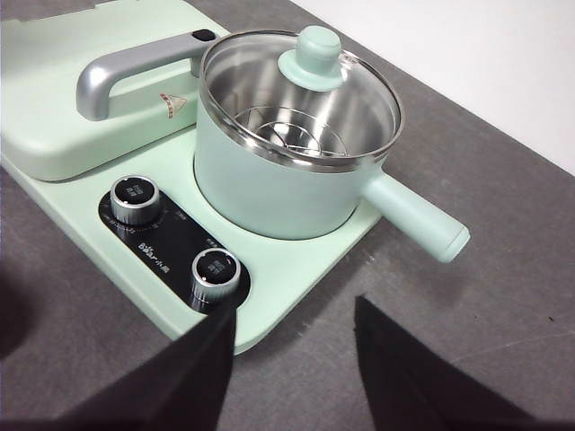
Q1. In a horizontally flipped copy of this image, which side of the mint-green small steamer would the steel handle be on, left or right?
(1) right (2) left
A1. 1

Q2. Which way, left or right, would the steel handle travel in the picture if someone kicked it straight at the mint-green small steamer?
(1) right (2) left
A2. 1

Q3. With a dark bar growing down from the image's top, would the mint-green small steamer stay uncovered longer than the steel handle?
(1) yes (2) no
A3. 1

